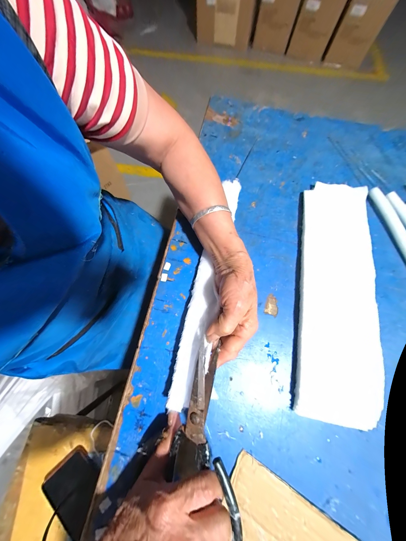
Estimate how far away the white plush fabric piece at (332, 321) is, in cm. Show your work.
Opposite edges: (349, 186), (336, 424)
Real size ≈ 36.5 cm
Size in the image = √((349 − 336)² + (424 − 186)²) = 238 px
Focal length ≈ 180 px
Distance from the camera = focal length × real size / size in the image = 180 × 36.5 / 238 = 27.6 cm
